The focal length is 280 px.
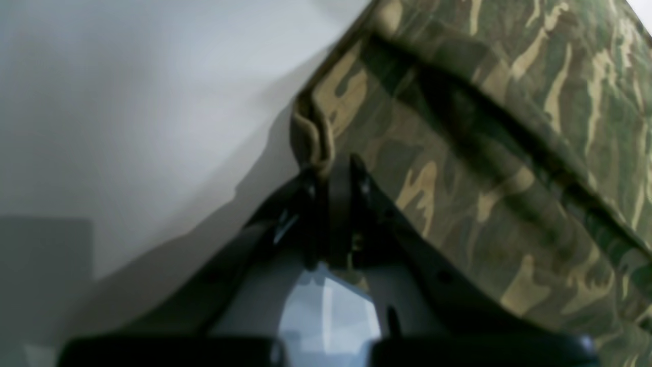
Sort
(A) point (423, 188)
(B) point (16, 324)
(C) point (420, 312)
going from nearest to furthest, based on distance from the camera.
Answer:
(C) point (420, 312), (B) point (16, 324), (A) point (423, 188)

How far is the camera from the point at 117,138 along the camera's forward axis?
0.10 metres

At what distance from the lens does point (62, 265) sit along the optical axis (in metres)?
0.09

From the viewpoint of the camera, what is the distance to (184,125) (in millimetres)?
110

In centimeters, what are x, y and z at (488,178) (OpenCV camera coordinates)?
(9.6, -0.5, 16.9)

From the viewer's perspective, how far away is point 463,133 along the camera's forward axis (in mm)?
166

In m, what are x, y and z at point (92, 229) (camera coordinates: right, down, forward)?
(-0.084, 0.015, 0.096)

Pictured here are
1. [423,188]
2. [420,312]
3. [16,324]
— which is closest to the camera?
[420,312]

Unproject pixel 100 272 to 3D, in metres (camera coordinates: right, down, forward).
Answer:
(-0.080, 0.030, 0.095)

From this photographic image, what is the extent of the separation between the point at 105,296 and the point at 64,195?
37 mm

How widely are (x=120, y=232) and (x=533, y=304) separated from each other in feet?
0.70

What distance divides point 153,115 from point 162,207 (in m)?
0.04

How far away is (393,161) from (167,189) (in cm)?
10.6

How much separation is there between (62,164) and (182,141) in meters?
0.04

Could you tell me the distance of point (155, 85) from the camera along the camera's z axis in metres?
0.11

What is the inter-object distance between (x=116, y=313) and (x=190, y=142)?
6.6 cm

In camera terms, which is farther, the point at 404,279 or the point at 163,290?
the point at 163,290

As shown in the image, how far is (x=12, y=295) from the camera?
0.09 metres

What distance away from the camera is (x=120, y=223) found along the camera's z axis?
0.326ft

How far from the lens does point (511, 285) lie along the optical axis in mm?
161

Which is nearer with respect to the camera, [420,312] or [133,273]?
[420,312]

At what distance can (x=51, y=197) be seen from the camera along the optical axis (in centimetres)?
9.2
